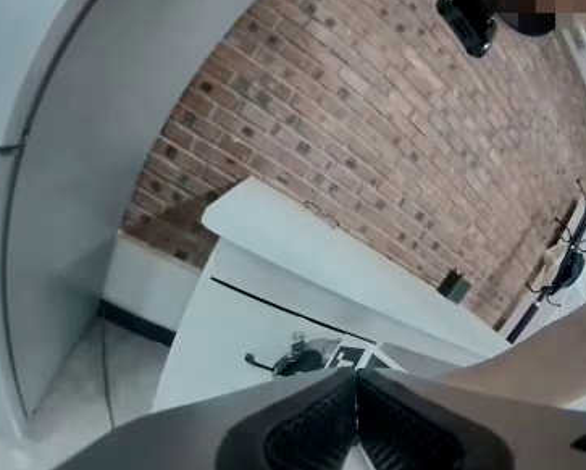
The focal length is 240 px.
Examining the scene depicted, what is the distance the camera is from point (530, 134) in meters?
0.86

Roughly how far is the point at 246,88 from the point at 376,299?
2.419ft

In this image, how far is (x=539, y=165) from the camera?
92.7cm

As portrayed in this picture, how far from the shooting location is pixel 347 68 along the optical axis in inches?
29.02

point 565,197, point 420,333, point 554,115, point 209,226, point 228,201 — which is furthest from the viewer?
point 565,197

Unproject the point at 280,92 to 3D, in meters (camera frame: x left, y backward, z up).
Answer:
(0.057, -0.749, 0.458)

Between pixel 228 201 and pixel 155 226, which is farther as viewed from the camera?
pixel 155 226

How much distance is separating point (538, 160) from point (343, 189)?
1.21 m

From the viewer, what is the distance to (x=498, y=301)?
1.21 m

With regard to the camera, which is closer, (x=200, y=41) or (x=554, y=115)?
(x=200, y=41)

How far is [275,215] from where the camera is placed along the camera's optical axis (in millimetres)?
478

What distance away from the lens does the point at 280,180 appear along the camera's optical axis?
33.03 inches

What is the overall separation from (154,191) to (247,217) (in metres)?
0.61

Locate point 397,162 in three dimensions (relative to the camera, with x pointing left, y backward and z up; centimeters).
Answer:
(-39.1, -85.9, 28.7)

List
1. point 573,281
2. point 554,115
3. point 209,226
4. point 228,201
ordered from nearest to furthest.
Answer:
1. point 209,226
2. point 228,201
3. point 573,281
4. point 554,115

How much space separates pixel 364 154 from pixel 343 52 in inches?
14.36

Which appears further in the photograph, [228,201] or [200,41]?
[200,41]

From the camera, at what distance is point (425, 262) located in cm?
102.5

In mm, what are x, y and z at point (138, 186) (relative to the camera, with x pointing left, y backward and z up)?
(521, -787, 162)

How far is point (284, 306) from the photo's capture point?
352 millimetres

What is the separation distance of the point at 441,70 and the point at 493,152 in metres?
0.47

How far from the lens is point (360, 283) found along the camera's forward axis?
0.41 metres

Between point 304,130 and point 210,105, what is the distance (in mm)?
309
